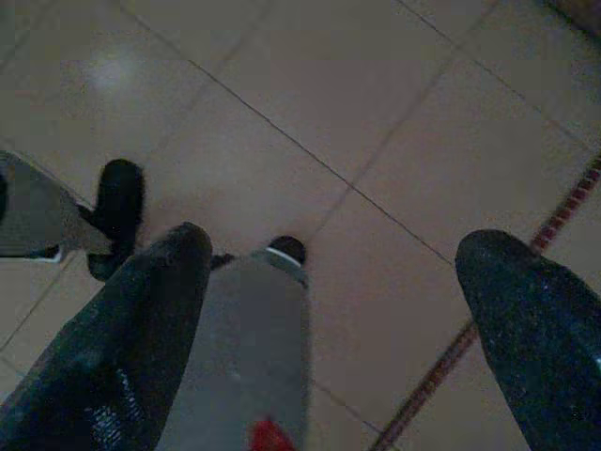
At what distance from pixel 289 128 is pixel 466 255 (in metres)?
0.549

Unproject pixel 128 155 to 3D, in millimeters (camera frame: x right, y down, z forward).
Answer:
(-282, -107, 623)

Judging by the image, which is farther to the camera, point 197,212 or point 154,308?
point 197,212

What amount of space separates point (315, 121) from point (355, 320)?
0.334m

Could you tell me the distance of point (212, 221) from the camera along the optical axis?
2.052 feet

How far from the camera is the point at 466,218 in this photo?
0.615m

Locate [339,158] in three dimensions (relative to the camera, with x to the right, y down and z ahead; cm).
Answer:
(6.6, -10.2, 61.8)

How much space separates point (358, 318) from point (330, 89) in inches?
14.85

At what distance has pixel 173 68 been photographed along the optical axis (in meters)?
0.614

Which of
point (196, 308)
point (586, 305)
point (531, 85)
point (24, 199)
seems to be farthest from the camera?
point (531, 85)

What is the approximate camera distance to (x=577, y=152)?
611 mm

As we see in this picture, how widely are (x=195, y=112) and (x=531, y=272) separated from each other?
2.020 feet

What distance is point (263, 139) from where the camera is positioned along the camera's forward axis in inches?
24.37

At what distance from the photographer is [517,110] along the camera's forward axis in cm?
60.8

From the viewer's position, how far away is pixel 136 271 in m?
0.069

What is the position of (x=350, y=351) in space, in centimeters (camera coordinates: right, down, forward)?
(8.6, 21.8, 62.4)

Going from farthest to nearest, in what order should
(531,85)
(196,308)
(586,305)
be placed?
1. (531,85)
2. (196,308)
3. (586,305)

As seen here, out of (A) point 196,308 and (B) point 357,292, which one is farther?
(B) point 357,292

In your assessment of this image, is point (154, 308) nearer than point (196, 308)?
Yes

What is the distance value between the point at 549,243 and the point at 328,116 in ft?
1.365

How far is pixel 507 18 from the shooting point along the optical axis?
0.607 metres

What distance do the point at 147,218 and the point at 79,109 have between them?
0.210m

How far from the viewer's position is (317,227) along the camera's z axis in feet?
2.044
